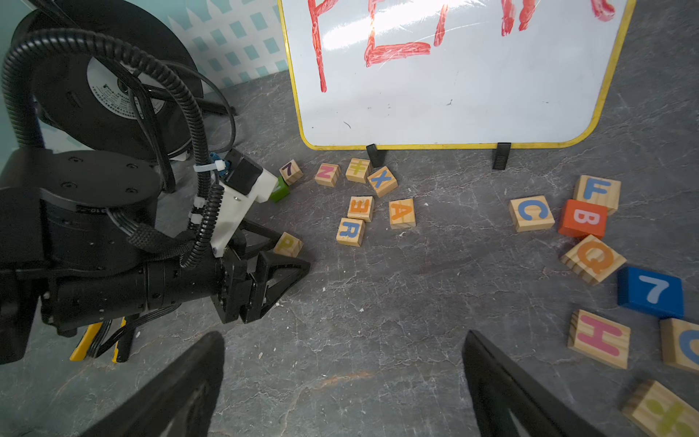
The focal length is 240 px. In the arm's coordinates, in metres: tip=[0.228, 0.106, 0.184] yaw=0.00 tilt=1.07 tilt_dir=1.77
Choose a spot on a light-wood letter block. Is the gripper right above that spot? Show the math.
Light-wood letter block: at (530, 211)
Where the gripper would land: (406, 369)
Gap right in the image ≈ 0.141 m
Gap up in the image ≈ 0.128 m
Image right, in the arm's axes = (cos(yaw), sin(yaw)) = (cos(0.00), sin(0.00)) = (1.000, 0.000)
Image up, in the arm's axes = (-sin(yaw), cos(yaw)) = (0.000, 1.000)
Move = gap right * image right + gap up * image up = 0.141 * (1.000, 0.000) + 0.128 * (0.000, 1.000) = (0.141, 0.128) m
Target = tip + move = (0.228, 0.106) + (0.141, 0.128) = (0.369, 0.234) m
Distance to move = sqrt(0.141^2 + 0.128^2) = 0.190 m
Lined up (within 0.02 m)? 0.190 >= 0.02, so no
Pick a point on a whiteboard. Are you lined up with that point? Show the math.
Whiteboard: at (472, 79)
Where the gripper would land: (406, 369)
Gap right in the image ≈ 0.113 m
Gap up in the image ≈ 0.252 m
Image right, in the arm's axes = (cos(yaw), sin(yaw)) = (cos(0.00), sin(0.00)) = (1.000, 0.000)
Image up, in the arm's axes = (-sin(yaw), cos(yaw)) = (0.000, 1.000)
Move = gap right * image right + gap up * image up = 0.113 * (1.000, 0.000) + 0.252 * (0.000, 1.000) = (0.113, 0.252) m
Target = tip + move = (0.228, 0.106) + (0.113, 0.252) = (0.341, 0.358) m
Distance to move = sqrt(0.113^2 + 0.252^2) = 0.276 m
Lined up (within 0.02 m)? 0.276 >= 0.02, so no
